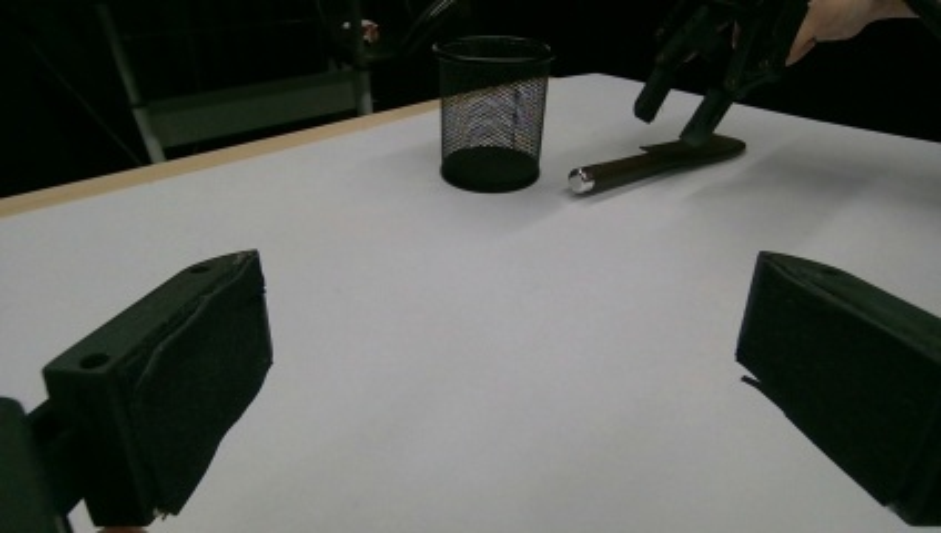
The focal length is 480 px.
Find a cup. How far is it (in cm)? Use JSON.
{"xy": [491, 65], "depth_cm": 32.1}
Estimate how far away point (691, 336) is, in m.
0.245
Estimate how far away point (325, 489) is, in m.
0.176
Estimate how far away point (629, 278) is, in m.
0.286
